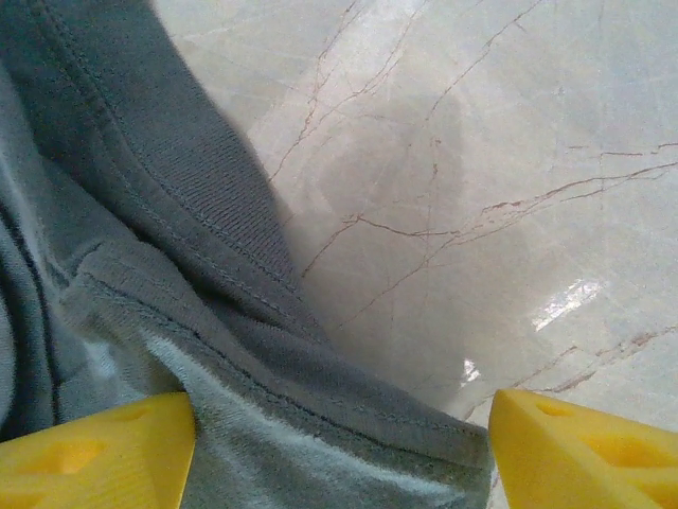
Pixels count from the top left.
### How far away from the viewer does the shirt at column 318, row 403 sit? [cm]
Approximately 8.7 cm

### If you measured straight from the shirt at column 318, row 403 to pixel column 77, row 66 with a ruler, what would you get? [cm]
Approximately 10.1 cm

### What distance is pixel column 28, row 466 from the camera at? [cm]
Approximately 6.5 cm

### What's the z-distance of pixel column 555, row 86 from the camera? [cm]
Approximately 10.0 cm

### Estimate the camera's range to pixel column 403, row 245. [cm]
Approximately 11.5 cm

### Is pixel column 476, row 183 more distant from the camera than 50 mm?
Yes

